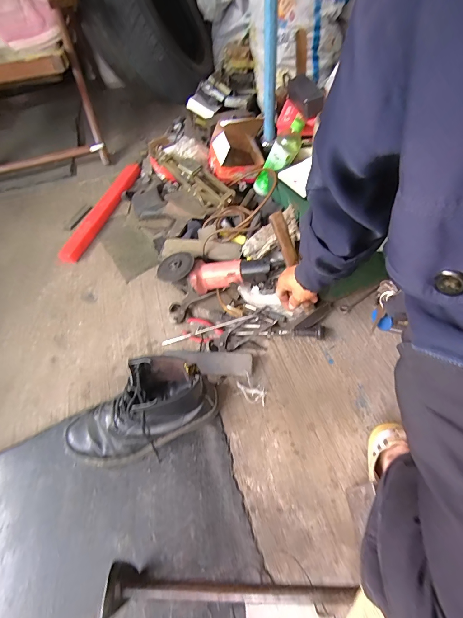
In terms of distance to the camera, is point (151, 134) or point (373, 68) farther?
point (151, 134)

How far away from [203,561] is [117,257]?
684 mm

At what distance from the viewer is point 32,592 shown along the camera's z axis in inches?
18.48

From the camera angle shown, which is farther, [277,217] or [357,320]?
[357,320]

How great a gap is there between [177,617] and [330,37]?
1.221 m

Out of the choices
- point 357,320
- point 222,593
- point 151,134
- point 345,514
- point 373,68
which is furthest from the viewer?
point 151,134

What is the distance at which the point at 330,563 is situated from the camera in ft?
1.588

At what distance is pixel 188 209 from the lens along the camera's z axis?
848 mm

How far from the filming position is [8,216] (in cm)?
91.7

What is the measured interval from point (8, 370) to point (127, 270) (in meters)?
0.346

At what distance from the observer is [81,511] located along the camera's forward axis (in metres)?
0.529

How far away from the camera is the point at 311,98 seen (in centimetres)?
68.0

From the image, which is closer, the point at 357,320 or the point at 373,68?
the point at 373,68

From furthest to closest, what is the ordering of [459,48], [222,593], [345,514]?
1. [345,514]
2. [222,593]
3. [459,48]

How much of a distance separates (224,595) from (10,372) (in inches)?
23.01

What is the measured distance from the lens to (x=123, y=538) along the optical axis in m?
0.508

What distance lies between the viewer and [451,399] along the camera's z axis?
254mm

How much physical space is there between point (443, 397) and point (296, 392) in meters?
0.388

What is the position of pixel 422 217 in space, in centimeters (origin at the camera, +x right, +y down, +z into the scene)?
(11.0, -5.4, 18.1)

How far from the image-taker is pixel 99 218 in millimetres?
891

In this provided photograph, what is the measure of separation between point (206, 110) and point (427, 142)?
0.999 meters

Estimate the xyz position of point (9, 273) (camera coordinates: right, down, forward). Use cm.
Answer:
(-59.0, -9.7, 81.5)

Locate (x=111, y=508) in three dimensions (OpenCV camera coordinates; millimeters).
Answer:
(-199, 328, 531)
